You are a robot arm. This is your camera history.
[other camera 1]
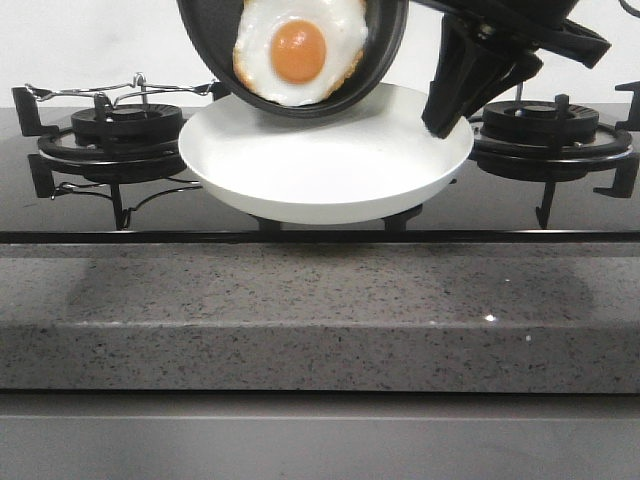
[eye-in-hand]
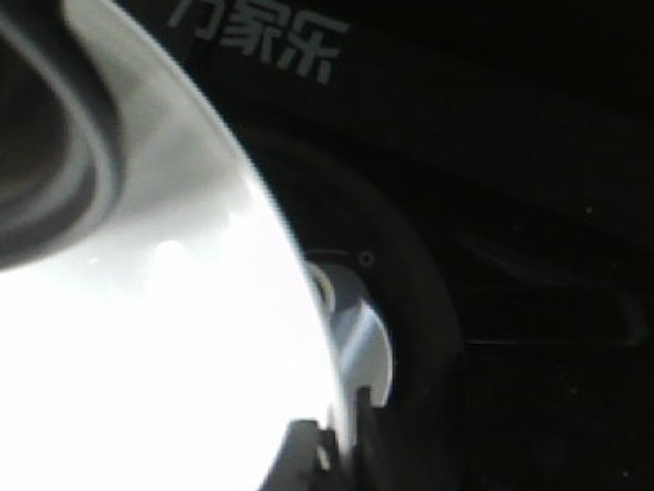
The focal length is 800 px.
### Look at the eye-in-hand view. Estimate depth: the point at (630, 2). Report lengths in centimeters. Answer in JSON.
{"value_cm": 17}

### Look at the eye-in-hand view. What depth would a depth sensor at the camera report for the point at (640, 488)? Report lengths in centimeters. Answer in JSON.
{"value_cm": 17}

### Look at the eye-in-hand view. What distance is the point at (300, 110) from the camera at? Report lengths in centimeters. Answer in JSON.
{"value_cm": 19}

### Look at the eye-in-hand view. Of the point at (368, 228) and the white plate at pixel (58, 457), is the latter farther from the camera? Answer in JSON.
{"value": false}

